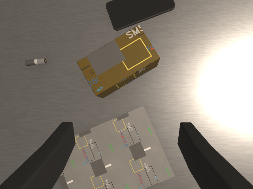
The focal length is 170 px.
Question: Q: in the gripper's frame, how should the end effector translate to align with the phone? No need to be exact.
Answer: You'd go 2 centimetres to the right and 10 centimetres up.

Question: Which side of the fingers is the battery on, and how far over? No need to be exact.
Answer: 22 centimetres to the left, roughly.

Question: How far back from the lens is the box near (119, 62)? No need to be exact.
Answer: It's roughly 35 centimetres from the lens.

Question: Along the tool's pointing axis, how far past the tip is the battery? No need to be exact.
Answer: 34 centimetres in the pointing direction.

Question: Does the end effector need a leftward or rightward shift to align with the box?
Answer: Left, no doubt.

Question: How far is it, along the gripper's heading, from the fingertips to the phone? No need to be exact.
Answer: That'd be 38 centimetres.

